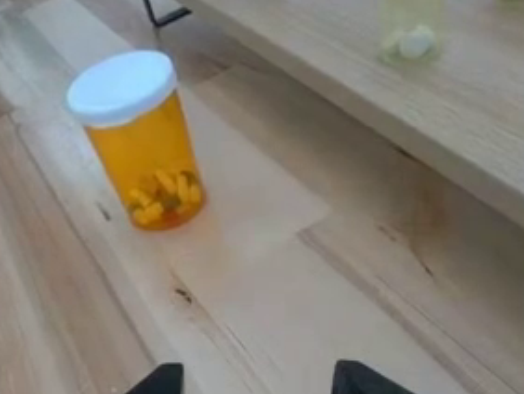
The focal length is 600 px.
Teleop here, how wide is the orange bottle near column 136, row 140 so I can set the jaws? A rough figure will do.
4 centimetres

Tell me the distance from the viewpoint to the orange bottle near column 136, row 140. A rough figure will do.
25 centimetres

